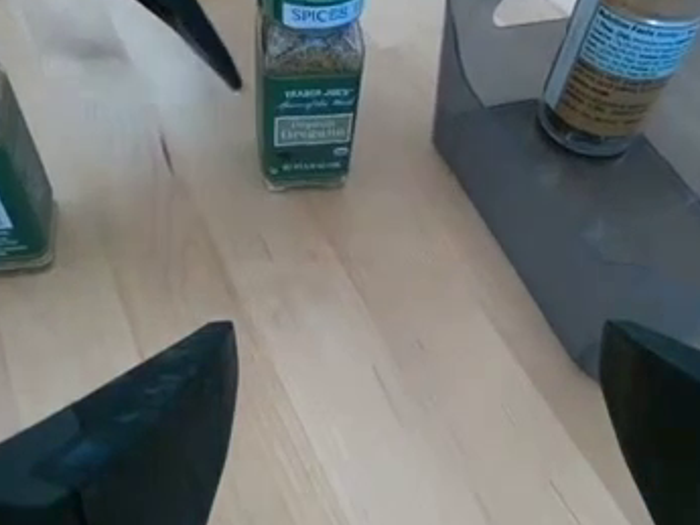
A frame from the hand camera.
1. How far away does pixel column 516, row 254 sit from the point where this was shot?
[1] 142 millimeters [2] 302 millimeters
2
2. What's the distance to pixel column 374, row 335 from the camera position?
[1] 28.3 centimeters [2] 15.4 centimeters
1
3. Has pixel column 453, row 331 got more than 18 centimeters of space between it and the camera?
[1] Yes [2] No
1
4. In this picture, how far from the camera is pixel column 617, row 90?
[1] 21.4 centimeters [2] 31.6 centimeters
2
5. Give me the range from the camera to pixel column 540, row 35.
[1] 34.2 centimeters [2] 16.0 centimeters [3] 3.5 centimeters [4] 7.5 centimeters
1
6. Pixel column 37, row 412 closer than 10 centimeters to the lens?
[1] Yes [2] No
2
